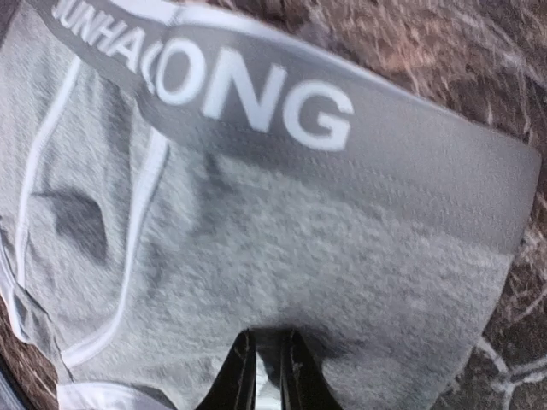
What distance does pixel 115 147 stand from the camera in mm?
109

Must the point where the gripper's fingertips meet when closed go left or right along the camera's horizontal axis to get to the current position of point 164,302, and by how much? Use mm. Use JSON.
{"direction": "left", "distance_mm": 38}

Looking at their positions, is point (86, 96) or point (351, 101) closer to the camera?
point (351, 101)

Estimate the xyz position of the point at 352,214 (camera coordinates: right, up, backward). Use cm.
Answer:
(2.5, -0.3, -8.1)

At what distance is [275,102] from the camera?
85 millimetres

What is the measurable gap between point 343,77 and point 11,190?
0.192 metres

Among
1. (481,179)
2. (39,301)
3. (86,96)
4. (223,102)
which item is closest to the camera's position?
(481,179)

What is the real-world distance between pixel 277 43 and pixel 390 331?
0.099 m

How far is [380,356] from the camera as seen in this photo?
82 mm

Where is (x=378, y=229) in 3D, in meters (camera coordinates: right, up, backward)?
(0.032, -0.007, -0.080)

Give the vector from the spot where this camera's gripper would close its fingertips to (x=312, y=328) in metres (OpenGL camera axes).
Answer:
(0.015, 0.012, 0.006)

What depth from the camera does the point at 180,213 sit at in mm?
96

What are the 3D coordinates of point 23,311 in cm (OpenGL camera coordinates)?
(-16.0, -7.0, -13.9)

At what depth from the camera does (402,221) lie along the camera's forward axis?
7.8 centimetres

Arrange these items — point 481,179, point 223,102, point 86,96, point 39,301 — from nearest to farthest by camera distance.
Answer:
point 481,179
point 223,102
point 86,96
point 39,301

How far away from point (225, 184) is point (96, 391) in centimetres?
13.8

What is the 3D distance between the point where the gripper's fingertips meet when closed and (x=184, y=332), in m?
0.032

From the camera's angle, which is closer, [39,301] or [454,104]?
[454,104]

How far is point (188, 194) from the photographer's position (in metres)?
0.096

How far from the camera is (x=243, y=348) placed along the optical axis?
79 mm

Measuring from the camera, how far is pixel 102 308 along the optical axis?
0.116m

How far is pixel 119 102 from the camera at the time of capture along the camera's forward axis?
0.107m

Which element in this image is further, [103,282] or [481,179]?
[103,282]

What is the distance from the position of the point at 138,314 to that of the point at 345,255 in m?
0.084

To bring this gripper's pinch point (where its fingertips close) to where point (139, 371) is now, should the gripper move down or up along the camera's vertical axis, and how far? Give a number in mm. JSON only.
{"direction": "down", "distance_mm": 24}

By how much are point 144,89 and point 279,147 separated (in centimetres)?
6.1

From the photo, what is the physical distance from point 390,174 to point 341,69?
0.113 ft
